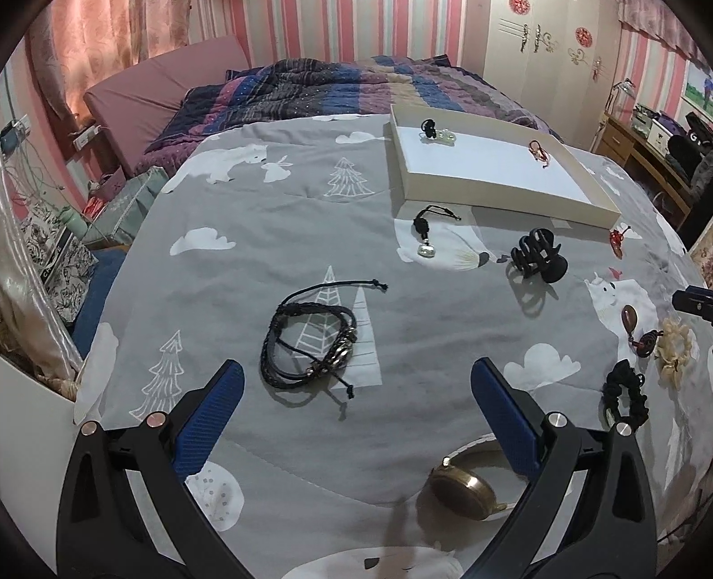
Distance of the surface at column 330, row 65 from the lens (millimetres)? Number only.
1342
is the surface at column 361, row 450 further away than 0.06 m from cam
yes
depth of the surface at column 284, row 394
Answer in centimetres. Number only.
16.8
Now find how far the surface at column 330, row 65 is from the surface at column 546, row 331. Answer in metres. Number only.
1.883
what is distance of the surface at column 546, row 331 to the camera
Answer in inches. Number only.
7.6
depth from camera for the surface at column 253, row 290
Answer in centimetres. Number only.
21.4
